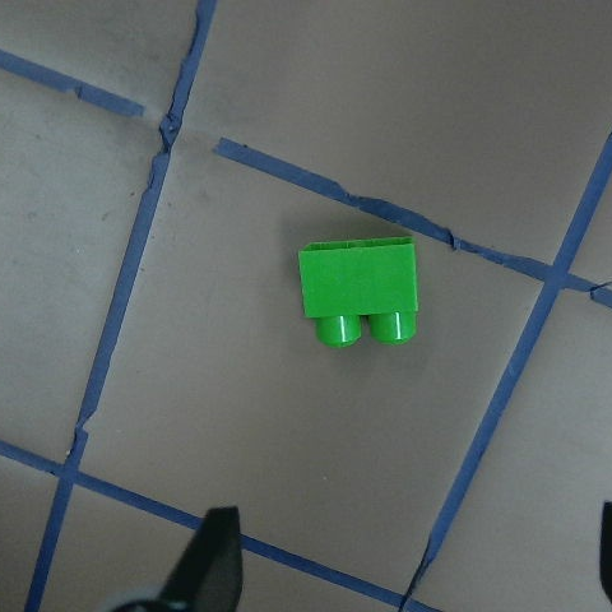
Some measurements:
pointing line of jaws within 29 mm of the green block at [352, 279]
No.
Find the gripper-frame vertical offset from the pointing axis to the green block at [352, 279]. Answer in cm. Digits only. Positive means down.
-5.8
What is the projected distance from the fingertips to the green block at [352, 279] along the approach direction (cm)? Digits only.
16.4
